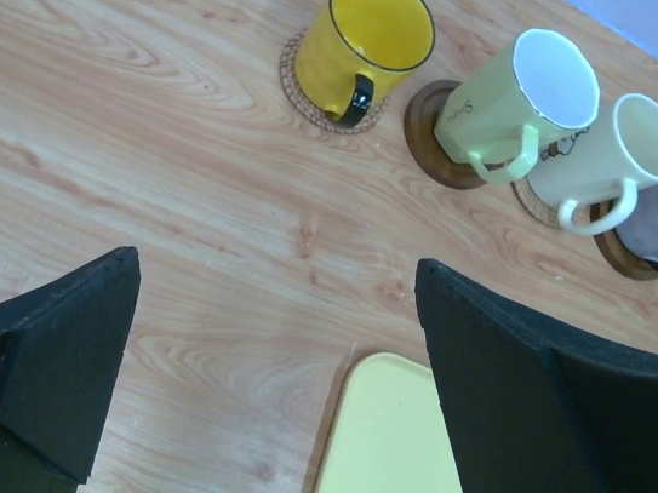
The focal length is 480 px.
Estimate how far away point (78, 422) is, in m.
0.106
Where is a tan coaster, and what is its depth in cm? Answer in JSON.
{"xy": [296, 96], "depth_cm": 41.0}
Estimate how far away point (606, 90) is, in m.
0.554
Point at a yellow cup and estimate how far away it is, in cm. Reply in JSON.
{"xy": [371, 35], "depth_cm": 41.0}
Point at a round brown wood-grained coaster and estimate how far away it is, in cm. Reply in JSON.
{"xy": [424, 108], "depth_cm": 44.4}
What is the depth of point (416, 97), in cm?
44.6
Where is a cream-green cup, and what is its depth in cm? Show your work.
Position in the image: (532, 96)
Edges: (483, 66), (548, 145)
Size in pixels = √((548 − 483)² + (145 − 66)²) = 102 px
Actual size ≈ 7.7 cm
Depth = focal length × actual size ÷ size in pixels = 480 × 7.7 ÷ 102 = 36.2 cm
